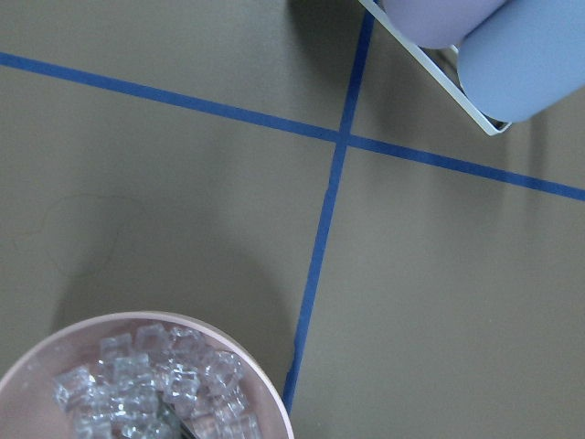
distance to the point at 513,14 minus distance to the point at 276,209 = -4.0 in
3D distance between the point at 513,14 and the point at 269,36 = 7.4 in
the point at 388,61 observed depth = 14.5 in
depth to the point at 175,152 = 14.0 in
